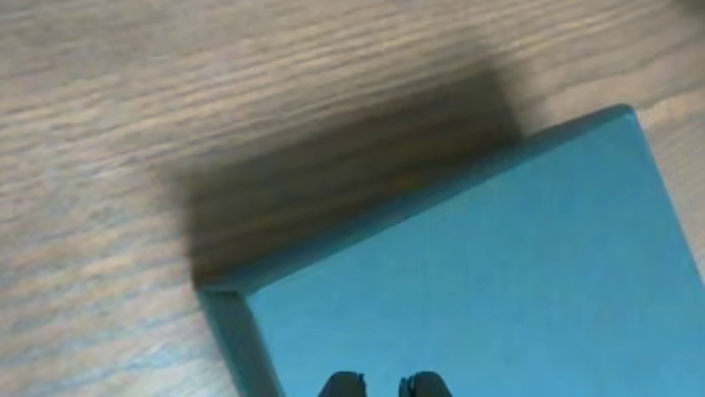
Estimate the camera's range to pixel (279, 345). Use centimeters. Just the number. 23.7
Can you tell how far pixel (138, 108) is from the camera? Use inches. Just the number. 12.2
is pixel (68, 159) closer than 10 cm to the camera nope
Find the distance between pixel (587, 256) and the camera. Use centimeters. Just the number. 29.2
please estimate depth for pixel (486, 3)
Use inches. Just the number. 15.4
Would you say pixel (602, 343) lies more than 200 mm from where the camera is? yep
